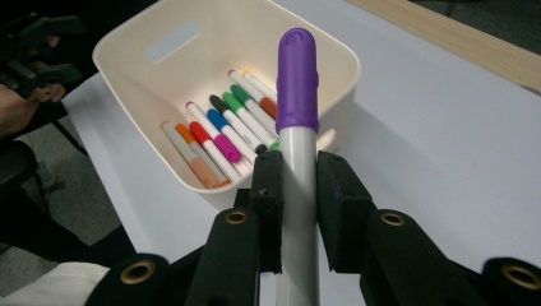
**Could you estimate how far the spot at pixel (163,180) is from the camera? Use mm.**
It's 382 millimeters away.

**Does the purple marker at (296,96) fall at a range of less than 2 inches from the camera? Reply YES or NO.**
NO.

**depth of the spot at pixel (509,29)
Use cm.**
The depth is 132.1 centimeters.

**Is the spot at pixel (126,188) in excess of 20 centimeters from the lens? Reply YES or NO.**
YES.

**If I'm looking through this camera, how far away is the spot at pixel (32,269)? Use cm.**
Looks like 111.1 centimeters.

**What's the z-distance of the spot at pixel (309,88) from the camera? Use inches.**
Its depth is about 4.4 inches.

